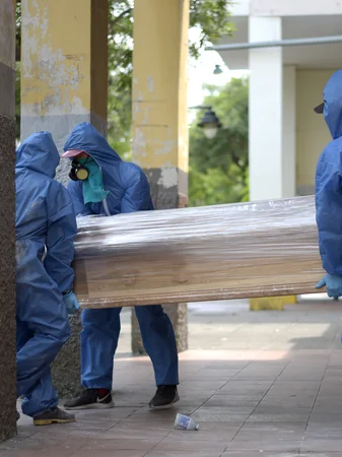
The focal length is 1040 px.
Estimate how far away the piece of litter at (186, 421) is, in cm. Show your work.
Edges: (174, 419), (199, 426)
True span ≈ 15.5 cm
Span in the image = √((199 − 174)² + (426 − 419)²) = 26 px
Depth = focal length × true span ÷ span in the image = 1040 × 15.5 ÷ 26 = 620.0 cm
